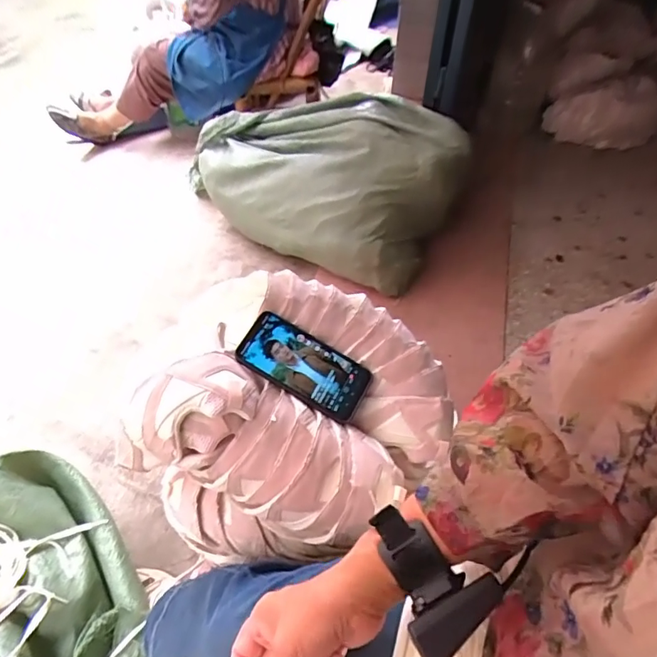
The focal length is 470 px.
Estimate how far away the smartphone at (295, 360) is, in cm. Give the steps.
Edges: (246, 334), (361, 402)
True size parallel to the image plane ≈ 16.7 cm
Apparent size = √((361 - 246)² + (402 - 334)²) = 134 px
Distance = focal length × true size / apparent size = 470 × 16.7 / 134 = 58.6 cm
